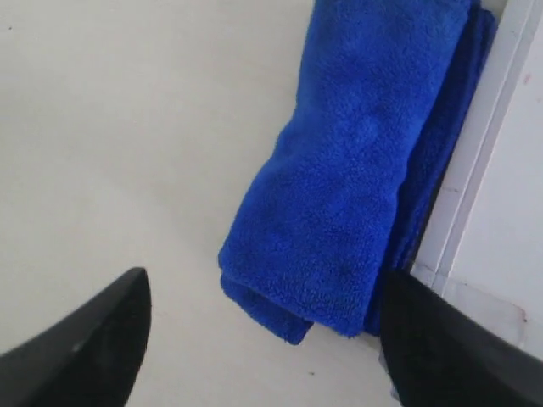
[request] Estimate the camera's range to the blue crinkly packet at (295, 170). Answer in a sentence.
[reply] No blue crinkly packet in view, so I can't say.
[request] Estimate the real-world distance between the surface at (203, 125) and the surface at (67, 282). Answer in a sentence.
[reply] The segment joining the surface at (203, 125) and the surface at (67, 282) has a length of 163 millimeters.
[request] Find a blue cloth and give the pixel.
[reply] (356, 162)
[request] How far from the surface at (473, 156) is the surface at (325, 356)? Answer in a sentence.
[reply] As the crow flies, the surface at (325, 356) to the surface at (473, 156) is 112 millimeters.
